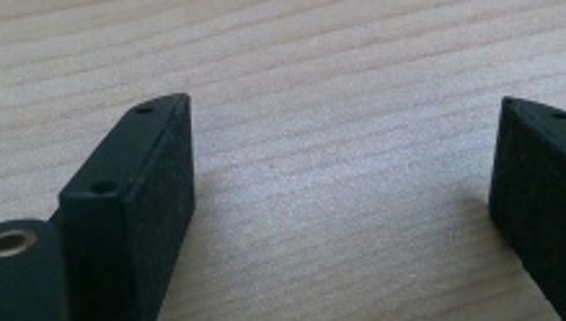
> Tell me how far into the scene the spot at pixel (158, 32) sits, measured from the camera. Round it. Spell it out.
Thirteen centimetres
> If I'm looking through this camera, how far away is the spot at pixel (476, 112)? Round it. Spell it out.
Twelve centimetres
> Report the depth value at the spot at pixel (169, 242). Round it. Spell it out.
Eight centimetres
> Distance of the spot at pixel (288, 301) from the lens? Round it. Spell it out.
Ten centimetres
> Depth reading at the spot at pixel (226, 190)? Round it. Spell it out.
Eleven centimetres
> How much distance lies between the spot at pixel (177, 275) and the spot at pixel (158, 32), point to point? Round it. Spell it out.
Six centimetres
> What is the distance between the spot at pixel (259, 205) and the spot at pixel (288, 301), measured point to point? Round it. Spell it out.
Two centimetres
